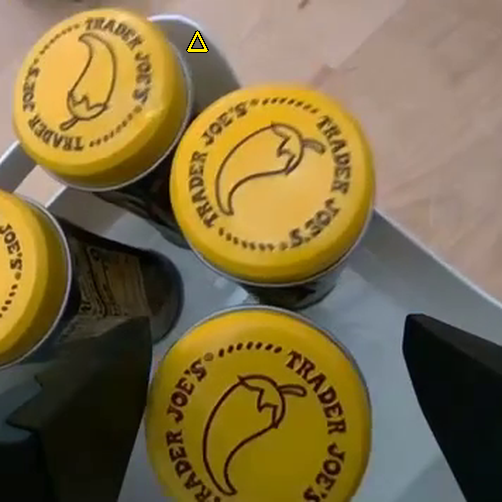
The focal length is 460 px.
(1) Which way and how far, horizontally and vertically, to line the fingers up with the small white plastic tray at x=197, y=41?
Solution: 0.021 m left / 0.072 m up
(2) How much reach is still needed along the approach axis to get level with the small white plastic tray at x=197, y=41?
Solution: around 0.070 m
